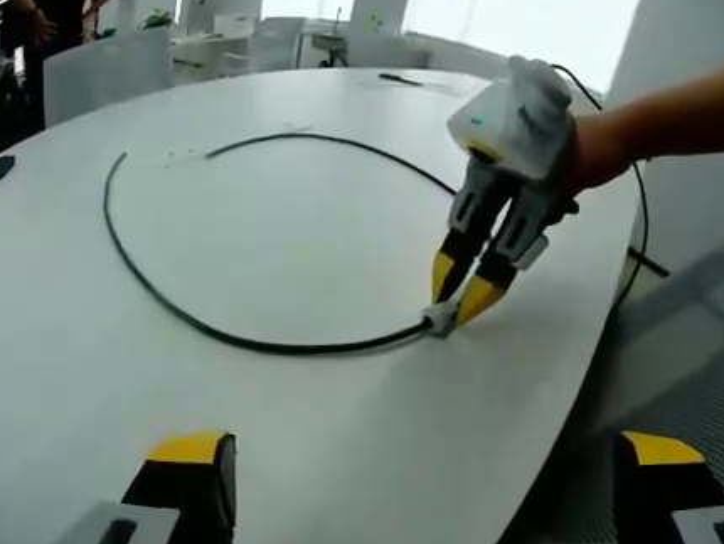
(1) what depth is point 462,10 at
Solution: 2.196 m
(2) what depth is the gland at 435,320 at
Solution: 0.278 m
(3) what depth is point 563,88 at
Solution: 0.167 m
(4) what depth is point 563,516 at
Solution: 0.167 m
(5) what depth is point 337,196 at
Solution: 0.441 m
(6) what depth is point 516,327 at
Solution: 0.297 m
